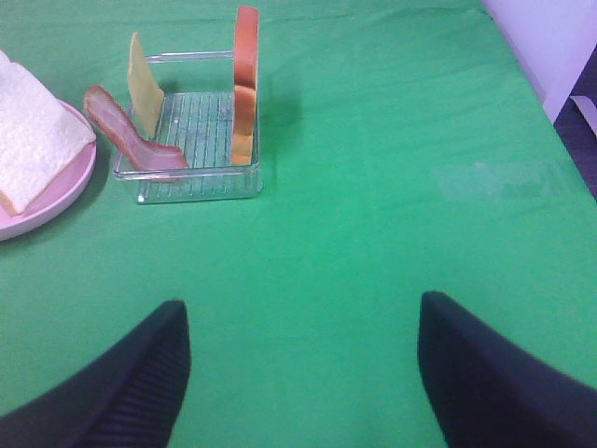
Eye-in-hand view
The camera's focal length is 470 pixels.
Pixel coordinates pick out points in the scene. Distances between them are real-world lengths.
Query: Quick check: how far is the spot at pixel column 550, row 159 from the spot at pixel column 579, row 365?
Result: The distance is about 22.3 cm.
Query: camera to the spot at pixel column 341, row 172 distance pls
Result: Around 48.0 cm.
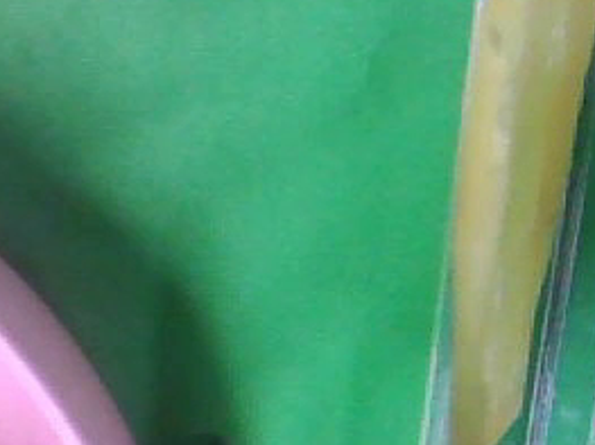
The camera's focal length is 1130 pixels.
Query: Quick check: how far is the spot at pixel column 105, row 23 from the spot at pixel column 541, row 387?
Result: The distance is about 10.2 cm.
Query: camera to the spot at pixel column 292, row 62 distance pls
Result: Around 20.0 cm.
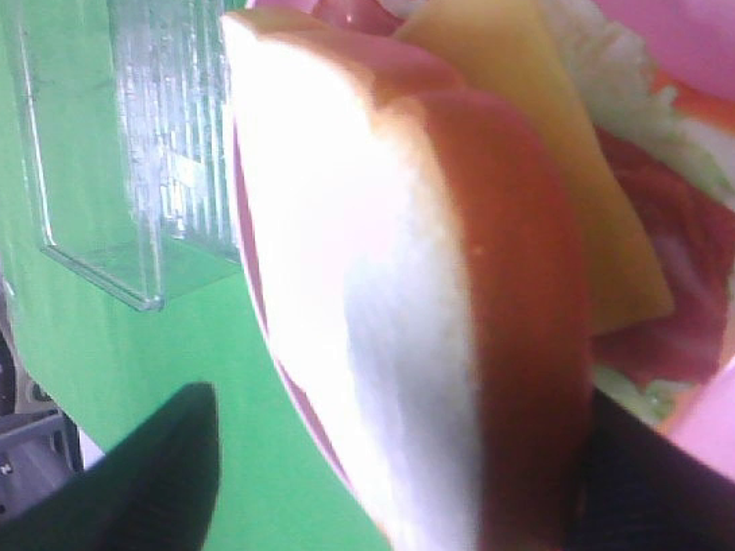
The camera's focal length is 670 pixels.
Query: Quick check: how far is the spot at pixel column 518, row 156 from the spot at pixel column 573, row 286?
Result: The distance is about 1.9 cm.
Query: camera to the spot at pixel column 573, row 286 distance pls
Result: Around 9.0 cm.
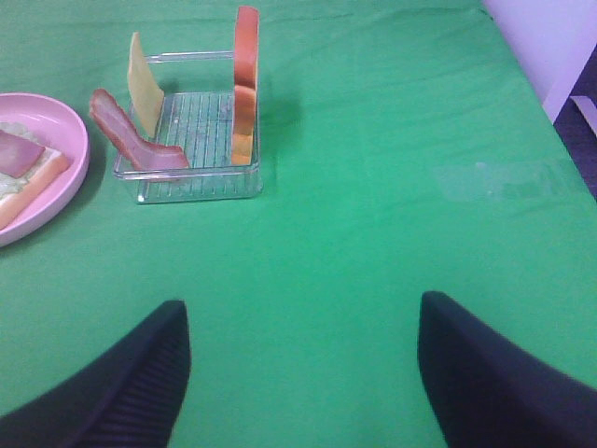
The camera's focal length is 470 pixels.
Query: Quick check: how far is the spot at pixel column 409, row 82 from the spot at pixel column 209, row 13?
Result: The distance is about 31.0 cm.
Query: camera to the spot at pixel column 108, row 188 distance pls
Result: Around 46.9 cm.
